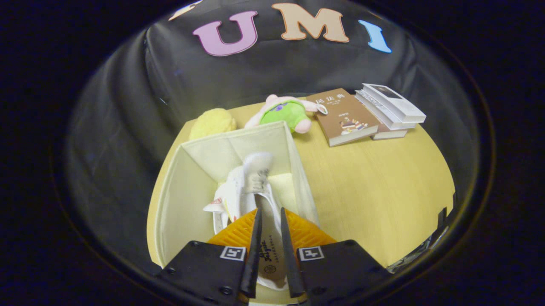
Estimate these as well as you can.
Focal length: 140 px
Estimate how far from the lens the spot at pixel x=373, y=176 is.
0.283 m
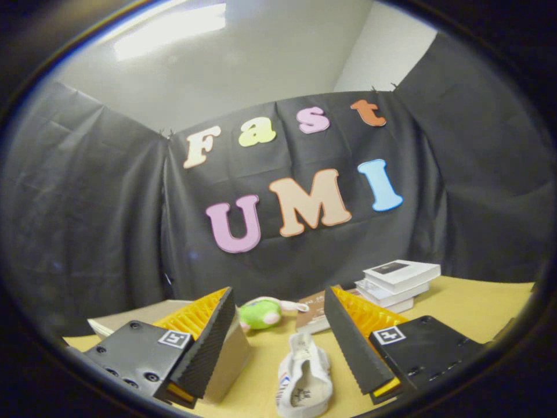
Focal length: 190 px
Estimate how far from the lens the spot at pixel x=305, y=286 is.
0.798 m
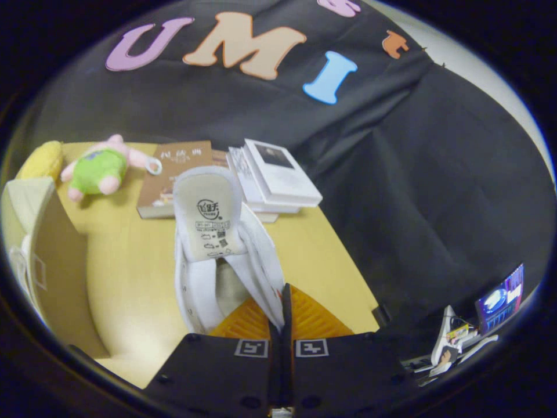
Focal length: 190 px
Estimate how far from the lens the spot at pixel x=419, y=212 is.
0.572 m
